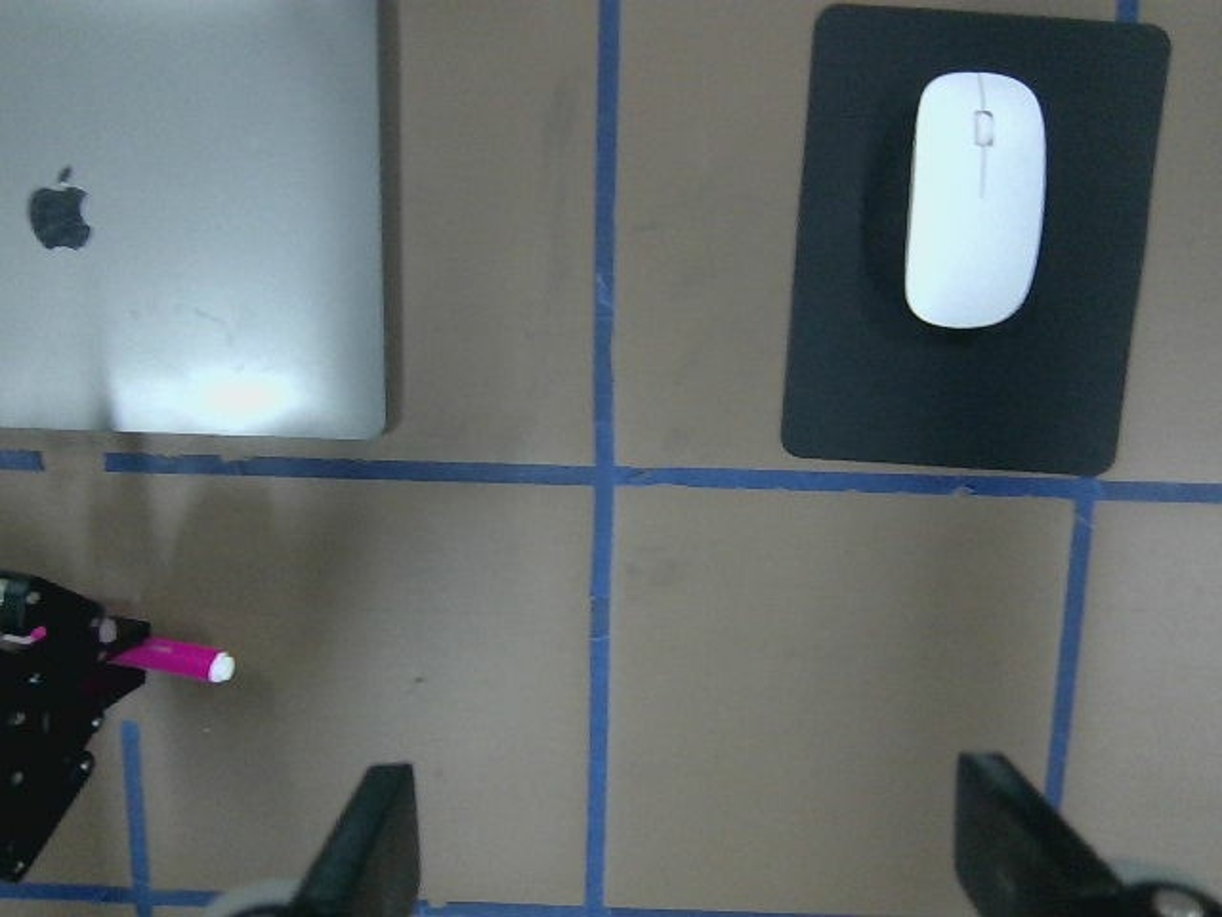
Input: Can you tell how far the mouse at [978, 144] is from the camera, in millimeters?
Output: 387 millimeters.
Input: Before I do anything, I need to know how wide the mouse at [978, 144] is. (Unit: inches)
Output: 2.3 inches.
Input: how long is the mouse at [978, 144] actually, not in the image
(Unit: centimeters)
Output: 11.3 centimeters.
